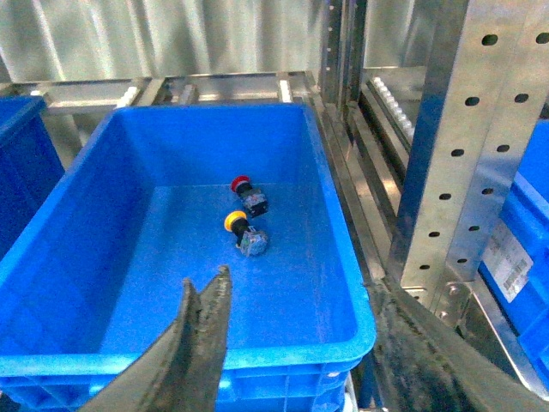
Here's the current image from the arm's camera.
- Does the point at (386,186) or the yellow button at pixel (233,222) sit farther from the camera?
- The point at (386,186), it's more distant.
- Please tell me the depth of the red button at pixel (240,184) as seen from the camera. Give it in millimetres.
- Around 631 mm.
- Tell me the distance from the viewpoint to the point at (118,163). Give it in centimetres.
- Estimated at 57.5 cm.
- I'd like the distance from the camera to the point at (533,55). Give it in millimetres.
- Somewhere near 251 mm.
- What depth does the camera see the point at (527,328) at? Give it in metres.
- 0.360 m or so.
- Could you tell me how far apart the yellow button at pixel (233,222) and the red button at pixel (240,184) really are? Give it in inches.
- Approximately 3.9 in.
